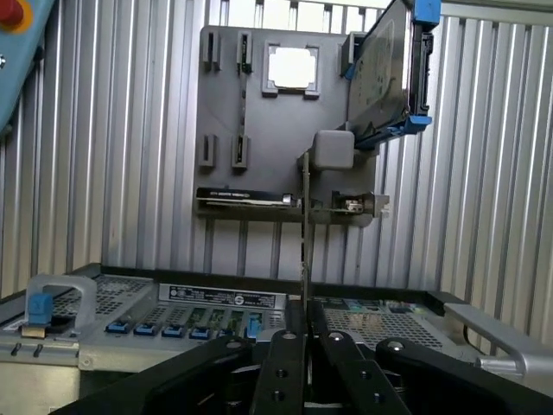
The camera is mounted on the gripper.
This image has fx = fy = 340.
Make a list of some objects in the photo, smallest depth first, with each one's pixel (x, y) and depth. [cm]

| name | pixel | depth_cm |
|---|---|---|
| metal server chassis | [38, 376] | 22.7 |
| hard drive | [388, 75] | 27.2 |

